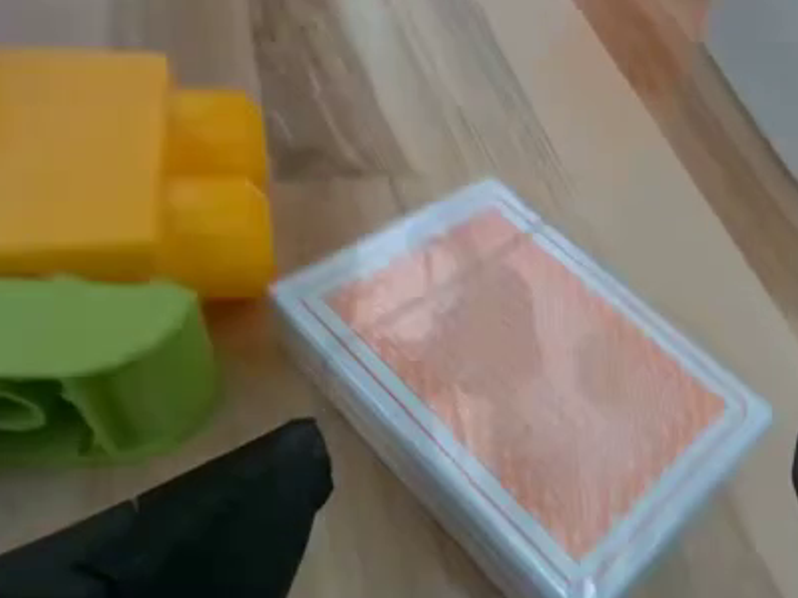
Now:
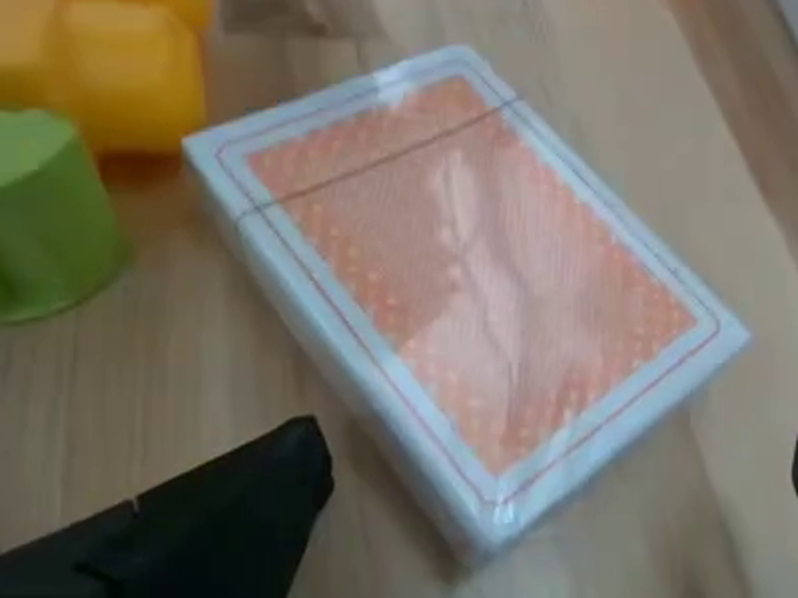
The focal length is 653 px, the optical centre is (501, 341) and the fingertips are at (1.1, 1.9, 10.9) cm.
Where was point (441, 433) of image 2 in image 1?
[526, 527]
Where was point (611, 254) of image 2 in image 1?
[644, 352]
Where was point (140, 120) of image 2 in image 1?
[230, 275]
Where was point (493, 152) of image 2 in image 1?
[531, 272]
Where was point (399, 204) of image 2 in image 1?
[458, 326]
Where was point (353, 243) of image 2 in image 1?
[425, 365]
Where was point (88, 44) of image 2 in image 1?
[189, 218]
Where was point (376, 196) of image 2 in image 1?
[437, 321]
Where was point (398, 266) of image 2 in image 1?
[466, 381]
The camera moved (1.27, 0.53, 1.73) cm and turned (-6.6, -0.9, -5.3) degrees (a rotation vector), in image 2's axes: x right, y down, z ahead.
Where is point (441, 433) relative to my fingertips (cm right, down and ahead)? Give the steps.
Match in image 1: (526, 527)
Lens distortion: small
Corrected for the turn = (526, 527) rotated by (6.6, 0.9, 5.3) degrees = (522, 450)
Shift in x = 522 − 441 = 81 px
Pixels from centre = 522 − 501 = 21 px
Depth = (focal length × move right − pixels from centre × move ahead) / shift = (653 × 1.27 − 21 × 1.73) / 81 = (829.31 − 36.33) / 81 = 792.98 / 81 = 9.8 cm
Right of the camera = (x − centre x) × depth / focal length = (441 − 501) × 9.8 / 653 = -0.9 cm
Down from the camera = (y − centre y) × depth / focal length = (433 − 341) × 9.8 / 653 = 1.4 cm
Offset = (right, down, depth) − fingertips = (-0.9, 1.4, 9.8) − (1.1, 1.9, 10.9) = (-2.0, -0.5, -1.1) cm
Between the fingers? yes
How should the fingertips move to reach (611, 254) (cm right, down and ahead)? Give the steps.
Match in image 1: (644, 352)
Lens distortion: small
Corrected for the turn = (644, 352) rotated by (6.6, 0.9, 5.3) degrees = (657, 290)
Shift in x = 657 − 611 = 46 px
Pixels from centre = 657 − 501 = 156 px
Depth = (focal length × move right − pixels from centre × move ahead) / shift = (653 × 1.27 − 156 × 1.73) / 46 = (829.31 − 269.88) / 46 = 559.43 / 46 = 12.2 cm
Right of the camera = (x − centre x) × depth / focal length = (611 − 501) × 12.2 / 653 = 2.1 cm
Down from the camera = (y − centre y) × depth / focal length = (254 − 341) × 12.2 / 653 = -1.6 cm
Offset = (right, down, depth) − fingertips = (2.1, -1.6, 12.2) − (1.1, 1.9, 10.9) = (1.0, -3.5, 1.3) cm
Between the fingers? no
